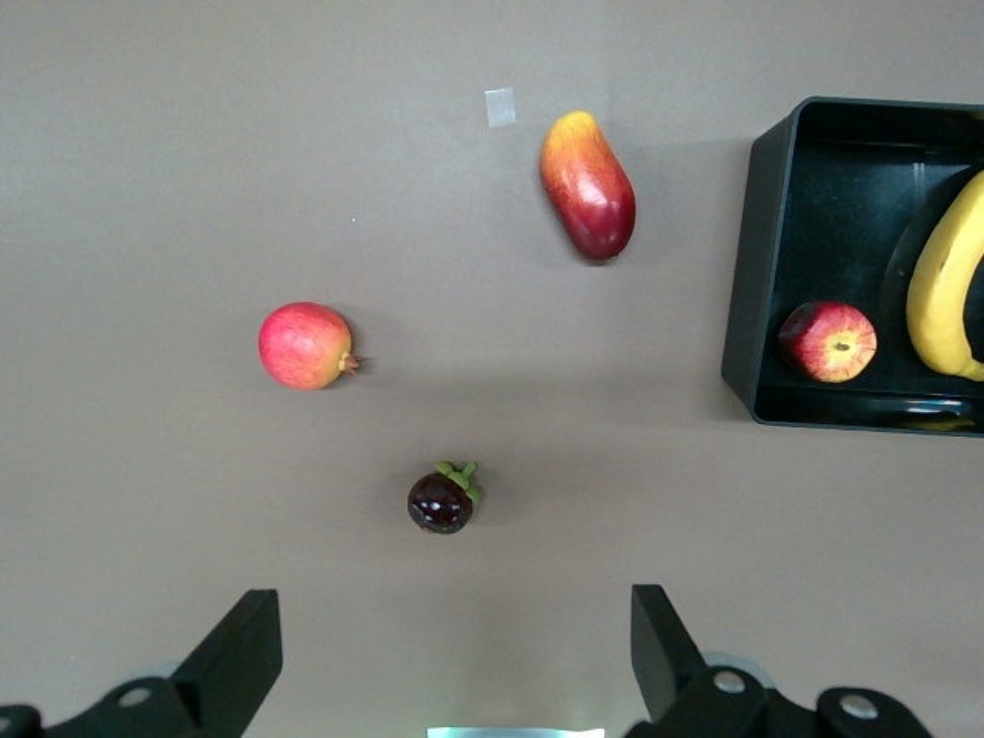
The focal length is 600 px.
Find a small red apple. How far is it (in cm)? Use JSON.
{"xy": [827, 340], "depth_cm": 48.7}
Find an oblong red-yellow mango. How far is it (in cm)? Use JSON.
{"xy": [588, 185], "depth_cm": 47.4}
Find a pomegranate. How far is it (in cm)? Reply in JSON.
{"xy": [308, 345], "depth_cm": 49.8}
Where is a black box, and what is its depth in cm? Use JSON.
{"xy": [757, 248], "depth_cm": 47.9}
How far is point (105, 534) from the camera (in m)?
0.620
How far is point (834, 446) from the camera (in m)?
0.574
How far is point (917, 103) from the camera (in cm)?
41.4
